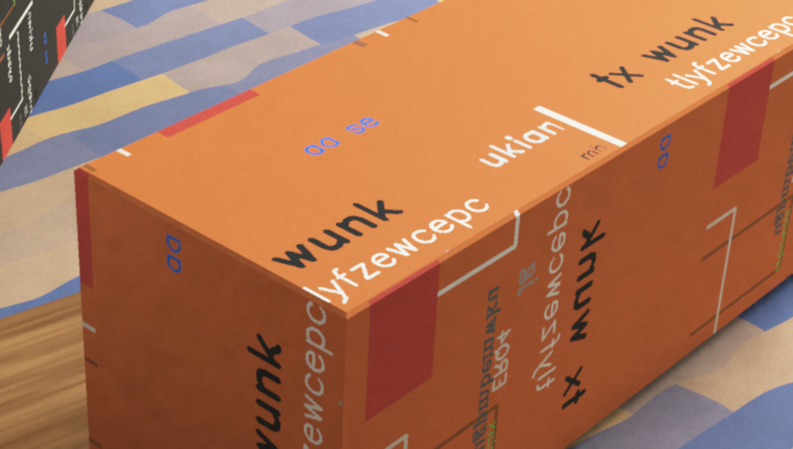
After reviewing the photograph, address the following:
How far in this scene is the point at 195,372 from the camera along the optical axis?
1.160ft

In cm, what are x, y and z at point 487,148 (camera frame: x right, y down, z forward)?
(1.9, -1.6, 36.9)

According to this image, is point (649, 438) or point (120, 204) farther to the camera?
point (649, 438)

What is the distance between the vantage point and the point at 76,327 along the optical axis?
436 mm

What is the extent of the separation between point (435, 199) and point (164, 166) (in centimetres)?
5.4

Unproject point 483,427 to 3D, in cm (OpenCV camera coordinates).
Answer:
(1.8, 4.2, 37.1)

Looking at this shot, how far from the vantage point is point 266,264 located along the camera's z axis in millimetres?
328

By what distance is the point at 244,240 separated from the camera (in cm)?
33.5

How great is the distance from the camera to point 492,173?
1.181ft

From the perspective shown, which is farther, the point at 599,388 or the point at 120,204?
the point at 599,388

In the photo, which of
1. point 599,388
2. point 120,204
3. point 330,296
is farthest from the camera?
point 599,388

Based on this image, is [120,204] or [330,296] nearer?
[330,296]

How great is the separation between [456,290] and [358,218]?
23 millimetres

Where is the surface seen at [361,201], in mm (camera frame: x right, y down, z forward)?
(-7, -4, 349)

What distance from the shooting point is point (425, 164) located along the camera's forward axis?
362 millimetres

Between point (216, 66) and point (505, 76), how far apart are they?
7.21 inches

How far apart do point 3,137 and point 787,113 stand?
0.704ft

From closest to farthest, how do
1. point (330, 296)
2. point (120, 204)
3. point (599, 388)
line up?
point (330, 296)
point (120, 204)
point (599, 388)

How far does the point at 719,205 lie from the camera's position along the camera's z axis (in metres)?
0.418

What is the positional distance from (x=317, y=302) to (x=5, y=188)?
0.198 metres

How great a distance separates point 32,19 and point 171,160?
0.179m

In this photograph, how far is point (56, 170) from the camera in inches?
19.78

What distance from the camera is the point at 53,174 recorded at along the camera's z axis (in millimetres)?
501
